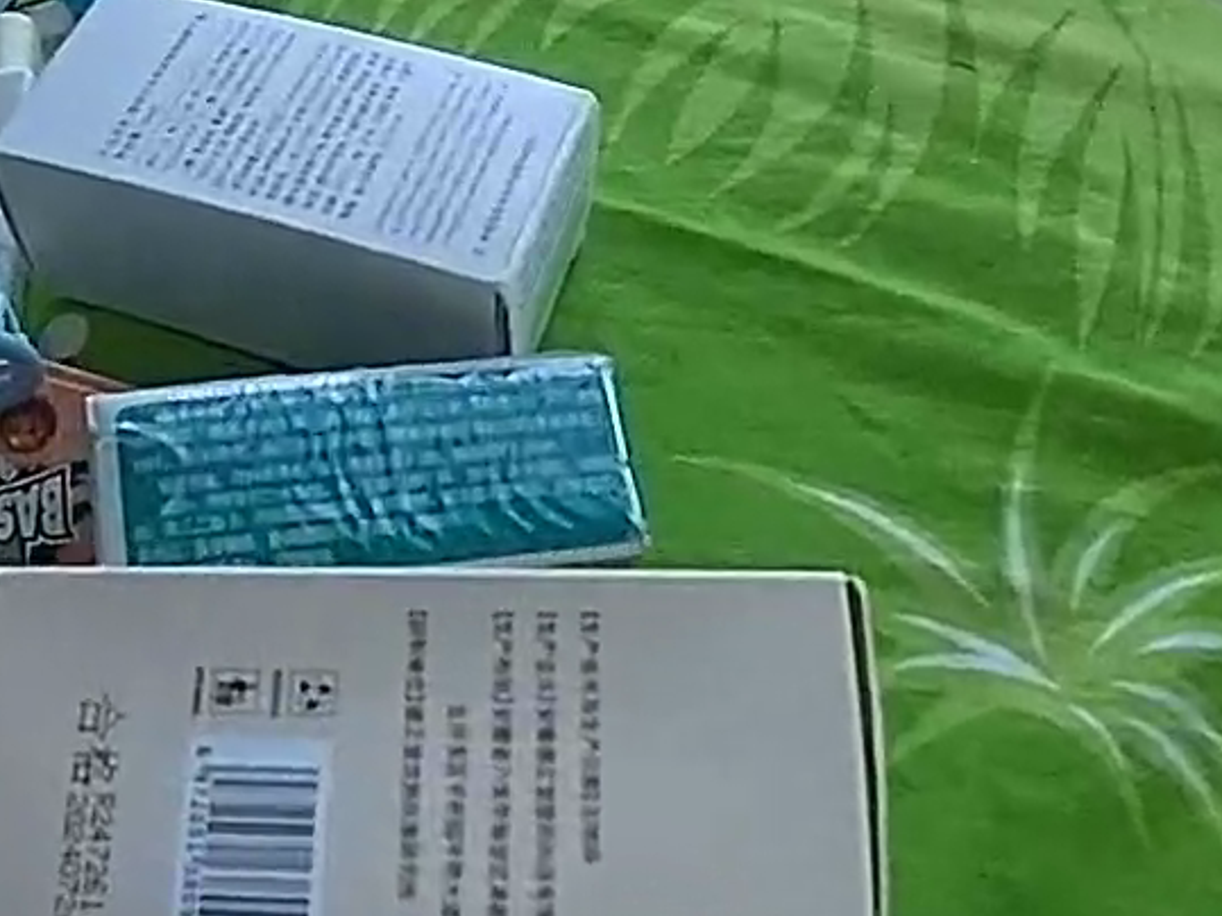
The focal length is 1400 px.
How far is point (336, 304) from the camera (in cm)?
19.5
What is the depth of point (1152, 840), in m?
0.178
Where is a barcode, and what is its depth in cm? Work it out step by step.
Pixel: (252, 803)
Endpoints: (183, 850), (321, 860)
Apparent size = sqrt((321 - 183)^2 + (860 - 850)^2) = 138 px
Physical size ≈ 1.4 cm
Depth = focal length * physical size / apparent size = 1400 * 1.4 / 138 = 14.2 cm
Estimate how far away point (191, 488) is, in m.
0.170
